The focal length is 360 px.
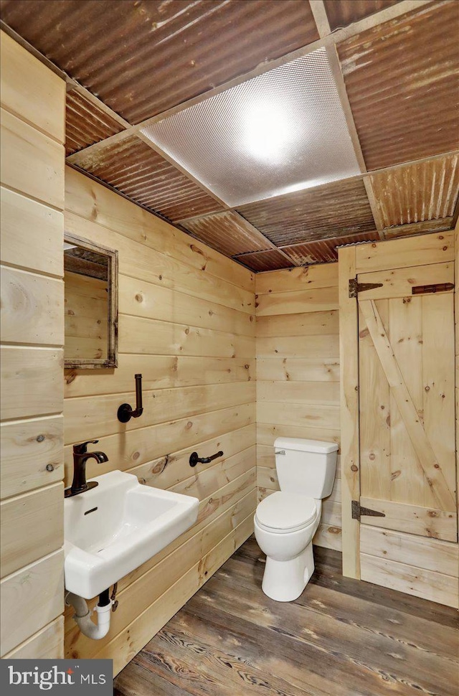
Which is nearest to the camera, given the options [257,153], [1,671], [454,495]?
[1,671]

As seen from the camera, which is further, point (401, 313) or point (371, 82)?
point (401, 313)

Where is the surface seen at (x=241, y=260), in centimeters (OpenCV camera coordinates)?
(9, -70, 283)

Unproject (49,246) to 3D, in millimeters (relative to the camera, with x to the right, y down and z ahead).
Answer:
(-529, -298, 1043)

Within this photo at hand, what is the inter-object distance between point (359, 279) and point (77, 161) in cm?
183

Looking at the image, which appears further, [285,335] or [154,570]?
[285,335]

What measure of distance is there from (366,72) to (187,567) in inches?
97.6

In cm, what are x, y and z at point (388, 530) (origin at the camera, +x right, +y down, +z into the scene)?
(103, 119, 231)

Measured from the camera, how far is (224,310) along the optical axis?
8.64 ft

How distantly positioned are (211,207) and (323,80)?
36.6 inches

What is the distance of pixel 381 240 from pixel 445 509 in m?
1.76

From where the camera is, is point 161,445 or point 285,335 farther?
point 285,335

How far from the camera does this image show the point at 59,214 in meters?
1.08

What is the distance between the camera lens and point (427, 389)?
7.34 feet

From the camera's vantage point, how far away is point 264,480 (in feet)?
9.91

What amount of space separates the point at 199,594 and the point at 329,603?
2.57 feet

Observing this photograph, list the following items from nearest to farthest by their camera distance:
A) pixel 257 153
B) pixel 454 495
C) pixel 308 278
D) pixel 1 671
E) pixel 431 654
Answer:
1. pixel 1 671
2. pixel 257 153
3. pixel 431 654
4. pixel 454 495
5. pixel 308 278

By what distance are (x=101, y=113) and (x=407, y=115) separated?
105cm

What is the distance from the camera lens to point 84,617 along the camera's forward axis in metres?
1.24

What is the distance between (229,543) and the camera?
8.54ft

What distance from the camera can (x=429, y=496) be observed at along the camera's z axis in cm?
222

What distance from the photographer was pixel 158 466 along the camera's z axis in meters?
1.91

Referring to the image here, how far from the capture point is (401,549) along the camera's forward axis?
7.42 feet
